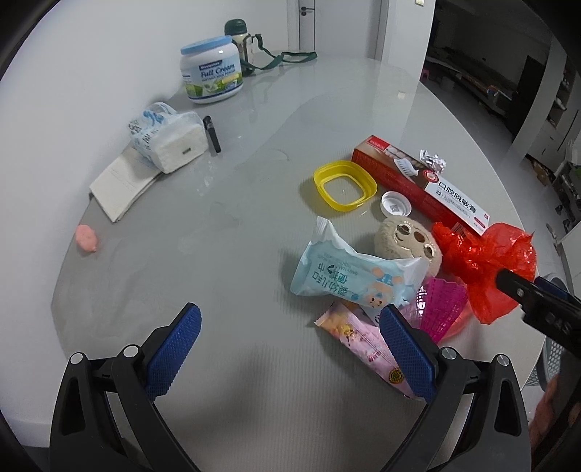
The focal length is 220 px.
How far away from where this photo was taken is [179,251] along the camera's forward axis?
0.238 m

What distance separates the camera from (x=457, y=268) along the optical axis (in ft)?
0.599

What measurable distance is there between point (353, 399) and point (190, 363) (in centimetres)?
15.7

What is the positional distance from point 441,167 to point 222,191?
33.1 centimetres

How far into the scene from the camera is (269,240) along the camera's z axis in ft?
0.795

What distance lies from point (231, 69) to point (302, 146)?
0.935ft

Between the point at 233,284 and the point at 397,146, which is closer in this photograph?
the point at 233,284

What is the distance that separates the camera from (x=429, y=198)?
231 millimetres

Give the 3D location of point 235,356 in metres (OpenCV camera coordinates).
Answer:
(-0.051, 0.105, 0.183)

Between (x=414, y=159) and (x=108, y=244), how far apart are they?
0.451 metres

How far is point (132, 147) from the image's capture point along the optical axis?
0.352m

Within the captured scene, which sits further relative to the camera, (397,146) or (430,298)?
(397,146)

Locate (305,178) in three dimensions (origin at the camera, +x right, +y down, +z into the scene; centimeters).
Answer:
(1.9, -8.7, 28.8)

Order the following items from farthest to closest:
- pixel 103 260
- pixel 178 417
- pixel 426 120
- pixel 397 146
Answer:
pixel 426 120
pixel 397 146
pixel 103 260
pixel 178 417

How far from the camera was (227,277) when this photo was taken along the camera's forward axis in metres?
0.222

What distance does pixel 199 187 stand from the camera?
0.940 ft

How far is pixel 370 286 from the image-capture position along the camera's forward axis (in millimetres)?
167
